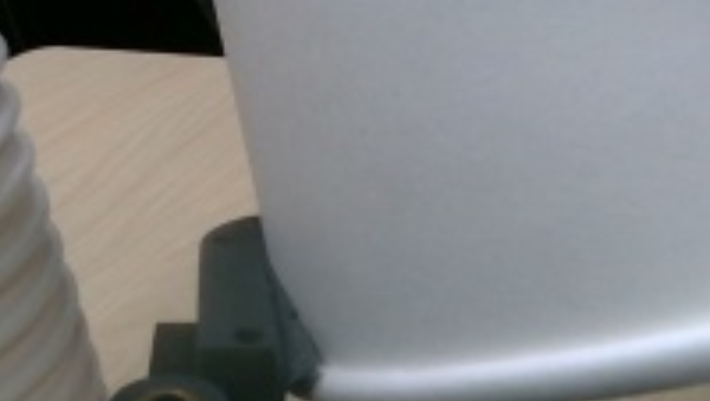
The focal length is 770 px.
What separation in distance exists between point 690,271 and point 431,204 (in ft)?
0.07

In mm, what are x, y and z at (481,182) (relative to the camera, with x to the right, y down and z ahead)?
(10, -1, 69)

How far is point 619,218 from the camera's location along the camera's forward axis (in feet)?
0.22

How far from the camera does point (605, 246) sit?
68 mm

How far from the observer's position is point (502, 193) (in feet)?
0.23

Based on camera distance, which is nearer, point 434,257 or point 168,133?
point 434,257

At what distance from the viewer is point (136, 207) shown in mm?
383

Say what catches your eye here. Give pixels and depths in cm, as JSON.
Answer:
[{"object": "cup", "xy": [608, 76], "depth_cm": 6.4}]

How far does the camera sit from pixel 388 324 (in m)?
0.08

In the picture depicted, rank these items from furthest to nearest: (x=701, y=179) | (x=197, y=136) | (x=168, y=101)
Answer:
(x=168, y=101) → (x=197, y=136) → (x=701, y=179)

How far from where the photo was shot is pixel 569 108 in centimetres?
6.5

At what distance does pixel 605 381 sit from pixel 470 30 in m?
0.03

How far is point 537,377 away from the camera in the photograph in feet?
0.23

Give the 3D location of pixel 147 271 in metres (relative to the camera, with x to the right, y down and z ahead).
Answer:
(-0.092, 0.031, 0.330)

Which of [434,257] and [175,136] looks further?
[175,136]

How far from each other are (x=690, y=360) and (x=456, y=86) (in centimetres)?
2.9

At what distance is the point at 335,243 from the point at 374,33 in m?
0.02

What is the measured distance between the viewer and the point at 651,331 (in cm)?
6.8
